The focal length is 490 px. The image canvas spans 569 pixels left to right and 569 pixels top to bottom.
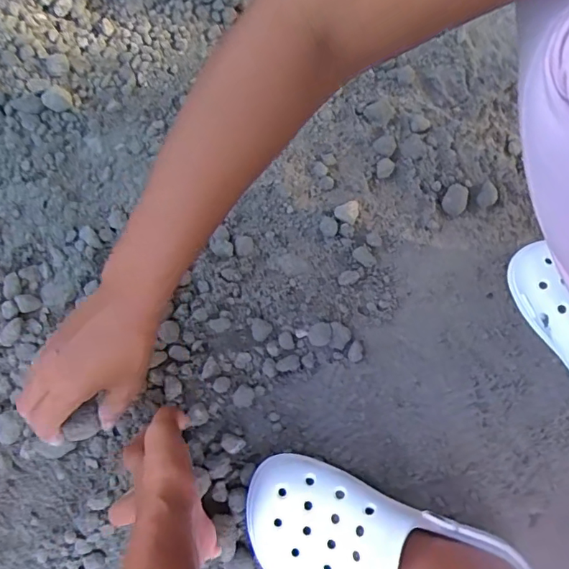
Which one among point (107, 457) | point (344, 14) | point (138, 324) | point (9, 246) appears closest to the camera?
point (344, 14)

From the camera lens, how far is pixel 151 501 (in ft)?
0.981

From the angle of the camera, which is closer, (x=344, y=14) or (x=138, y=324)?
(x=344, y=14)

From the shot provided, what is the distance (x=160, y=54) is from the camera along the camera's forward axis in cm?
55.1

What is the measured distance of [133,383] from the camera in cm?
38.7

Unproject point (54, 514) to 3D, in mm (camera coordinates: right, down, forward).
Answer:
(-203, 203, 435)

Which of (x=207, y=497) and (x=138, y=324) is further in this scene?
(x=207, y=497)

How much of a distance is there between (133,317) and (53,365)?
0.223 feet

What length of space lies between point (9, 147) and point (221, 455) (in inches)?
15.29

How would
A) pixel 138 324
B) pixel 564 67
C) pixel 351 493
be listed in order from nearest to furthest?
pixel 564 67 → pixel 138 324 → pixel 351 493

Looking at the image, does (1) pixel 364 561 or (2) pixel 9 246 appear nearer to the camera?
(1) pixel 364 561

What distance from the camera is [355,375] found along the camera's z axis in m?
0.477

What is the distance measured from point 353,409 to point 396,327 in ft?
0.299

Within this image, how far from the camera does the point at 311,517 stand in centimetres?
40.0

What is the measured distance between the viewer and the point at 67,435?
397 millimetres

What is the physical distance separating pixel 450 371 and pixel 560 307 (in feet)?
0.377

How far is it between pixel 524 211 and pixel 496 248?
5.2cm

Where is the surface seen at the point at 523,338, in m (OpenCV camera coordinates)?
(0.234, 0.053, 0.482)

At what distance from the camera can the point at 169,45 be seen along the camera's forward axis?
0.555m

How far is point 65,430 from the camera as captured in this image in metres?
0.395

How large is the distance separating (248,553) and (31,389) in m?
0.238

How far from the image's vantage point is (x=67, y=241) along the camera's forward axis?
1.657 feet

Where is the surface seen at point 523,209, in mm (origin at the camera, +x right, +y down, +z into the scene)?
(256, -80, 528)
